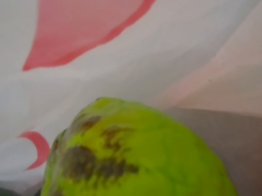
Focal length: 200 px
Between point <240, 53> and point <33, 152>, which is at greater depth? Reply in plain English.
Point <33, 152> is deeper.
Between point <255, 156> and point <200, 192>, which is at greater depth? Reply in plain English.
Point <255, 156> is deeper.
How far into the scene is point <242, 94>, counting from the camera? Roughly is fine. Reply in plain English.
It's 10 cm away.
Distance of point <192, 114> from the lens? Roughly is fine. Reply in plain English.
11 cm.
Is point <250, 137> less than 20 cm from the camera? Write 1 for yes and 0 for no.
1
